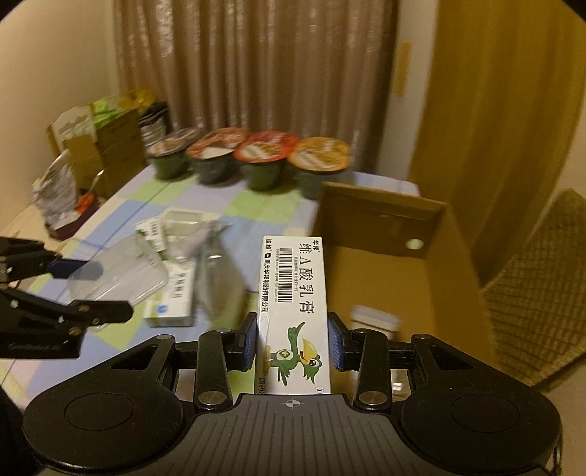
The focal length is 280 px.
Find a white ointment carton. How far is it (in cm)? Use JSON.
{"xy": [293, 315], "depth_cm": 13.3}
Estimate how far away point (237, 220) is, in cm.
55.9
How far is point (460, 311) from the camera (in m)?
0.301
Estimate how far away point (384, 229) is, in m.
0.454
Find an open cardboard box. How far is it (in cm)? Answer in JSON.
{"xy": [432, 264], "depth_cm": 43.6}
